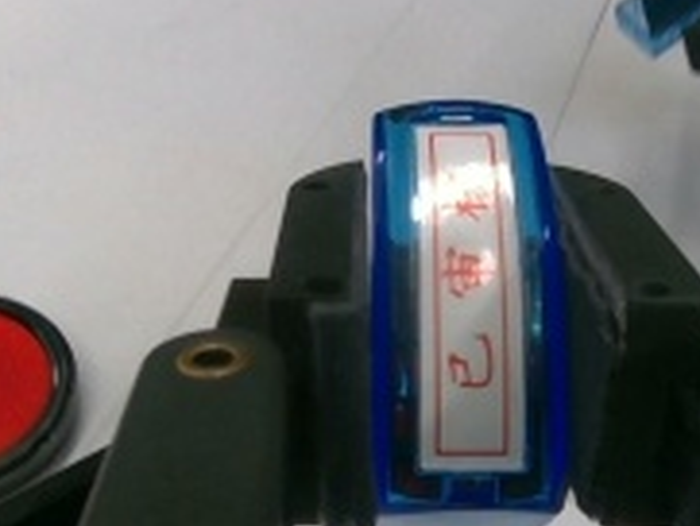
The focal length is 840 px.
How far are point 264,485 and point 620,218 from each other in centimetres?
5.4

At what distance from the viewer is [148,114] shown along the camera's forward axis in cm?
34.8

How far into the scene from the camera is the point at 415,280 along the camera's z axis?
8.4 cm

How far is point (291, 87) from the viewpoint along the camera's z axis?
37.5 centimetres

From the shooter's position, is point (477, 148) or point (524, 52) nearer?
point (477, 148)

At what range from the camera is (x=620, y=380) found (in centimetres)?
7.9

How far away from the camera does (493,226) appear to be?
85 millimetres

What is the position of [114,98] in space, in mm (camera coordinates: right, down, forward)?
(-95, -66, 350)

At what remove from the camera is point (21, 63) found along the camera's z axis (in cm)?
35.4

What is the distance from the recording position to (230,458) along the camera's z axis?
6.4 cm

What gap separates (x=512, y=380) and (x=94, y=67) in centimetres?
31.6

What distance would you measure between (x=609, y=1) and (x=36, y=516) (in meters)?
0.467

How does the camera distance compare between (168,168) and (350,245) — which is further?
(168,168)

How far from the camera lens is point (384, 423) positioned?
8.5cm

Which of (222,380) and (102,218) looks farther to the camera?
(102,218)

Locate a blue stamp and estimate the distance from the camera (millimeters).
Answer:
(466, 334), 83 millimeters

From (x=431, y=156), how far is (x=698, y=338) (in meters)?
0.032

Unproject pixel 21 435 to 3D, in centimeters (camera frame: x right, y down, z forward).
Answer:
(-9.0, 4.8, 23.4)
